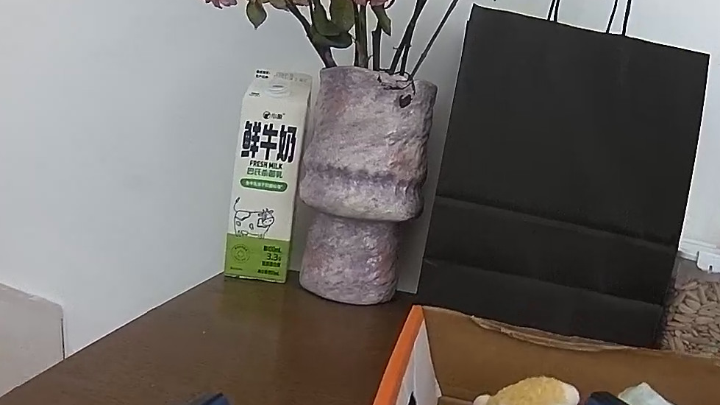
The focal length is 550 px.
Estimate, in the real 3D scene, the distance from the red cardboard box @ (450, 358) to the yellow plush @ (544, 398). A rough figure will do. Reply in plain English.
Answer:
The yellow plush @ (544, 398) lies at a distance from the red cardboard box @ (450, 358) of about 9 cm.
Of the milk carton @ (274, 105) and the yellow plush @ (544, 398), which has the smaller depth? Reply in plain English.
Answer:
In the comparison between the milk carton @ (274, 105) and the yellow plush @ (544, 398), the closer to the camera is the yellow plush.
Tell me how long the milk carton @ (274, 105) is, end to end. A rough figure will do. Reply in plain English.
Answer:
The real-world length of the milk carton @ (274, 105) comes to approximately 23 cm.
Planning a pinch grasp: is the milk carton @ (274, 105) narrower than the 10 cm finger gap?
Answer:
Yes.
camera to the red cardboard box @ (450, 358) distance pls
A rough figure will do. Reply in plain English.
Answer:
The range from the camera to the red cardboard box @ (450, 358) is 38 cm.
